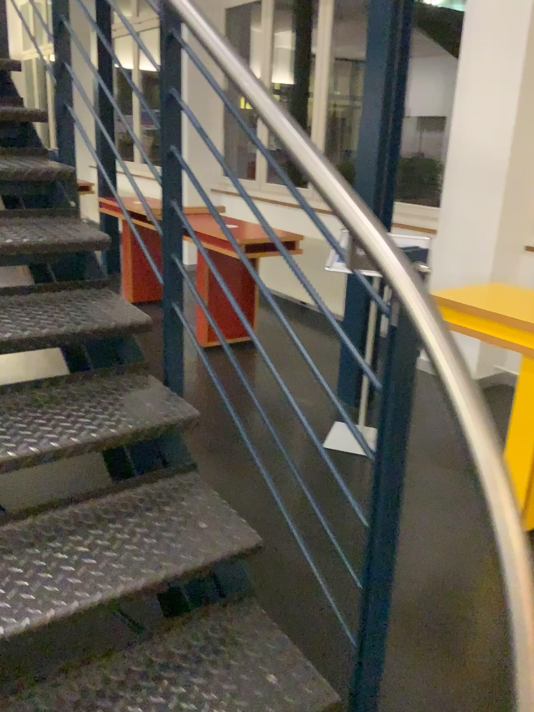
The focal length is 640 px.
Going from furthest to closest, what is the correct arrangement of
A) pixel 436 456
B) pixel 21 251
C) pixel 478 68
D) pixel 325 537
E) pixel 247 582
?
pixel 478 68
pixel 436 456
pixel 325 537
pixel 21 251
pixel 247 582

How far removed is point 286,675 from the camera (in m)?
1.25

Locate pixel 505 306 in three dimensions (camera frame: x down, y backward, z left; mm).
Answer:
(-198, -2544, -950)

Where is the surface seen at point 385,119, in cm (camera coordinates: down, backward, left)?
(-122, -328, -61)

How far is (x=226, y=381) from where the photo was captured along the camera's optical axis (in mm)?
4042

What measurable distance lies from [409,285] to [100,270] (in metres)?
1.32

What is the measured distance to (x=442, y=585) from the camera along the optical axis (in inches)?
89.8

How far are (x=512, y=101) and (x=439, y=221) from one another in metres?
0.87

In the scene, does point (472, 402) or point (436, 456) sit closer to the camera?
point (472, 402)

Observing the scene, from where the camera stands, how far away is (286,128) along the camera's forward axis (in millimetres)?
1049

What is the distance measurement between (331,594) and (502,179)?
8.74 feet

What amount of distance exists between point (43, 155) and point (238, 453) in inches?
65.1

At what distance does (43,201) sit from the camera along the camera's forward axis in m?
2.14

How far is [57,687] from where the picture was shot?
1.21 m

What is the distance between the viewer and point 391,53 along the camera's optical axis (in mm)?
3199

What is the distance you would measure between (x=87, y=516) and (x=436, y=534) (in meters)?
1.59

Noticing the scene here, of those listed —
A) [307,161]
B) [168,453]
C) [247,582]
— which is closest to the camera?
[307,161]

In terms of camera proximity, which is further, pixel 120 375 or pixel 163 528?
pixel 120 375

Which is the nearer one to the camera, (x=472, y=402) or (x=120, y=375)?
(x=472, y=402)

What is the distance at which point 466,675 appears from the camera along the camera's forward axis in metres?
1.91

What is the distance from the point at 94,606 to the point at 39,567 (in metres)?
0.34

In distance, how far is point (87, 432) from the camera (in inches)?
57.4

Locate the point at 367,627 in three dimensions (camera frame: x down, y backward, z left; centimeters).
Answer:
(51, -120, -19)
